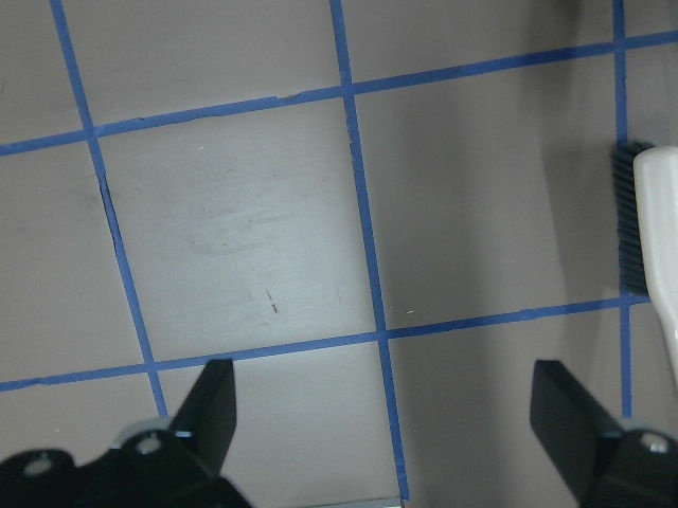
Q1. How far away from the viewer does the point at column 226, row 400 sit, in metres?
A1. About 0.133 m.

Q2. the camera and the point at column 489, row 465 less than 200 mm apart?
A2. No.

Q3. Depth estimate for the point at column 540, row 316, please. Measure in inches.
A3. About 19.4 in.

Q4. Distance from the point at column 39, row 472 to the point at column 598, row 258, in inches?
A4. About 19.4 in.

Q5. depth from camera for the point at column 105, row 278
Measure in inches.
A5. About 19.2 in.

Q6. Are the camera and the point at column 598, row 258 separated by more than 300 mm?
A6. Yes.

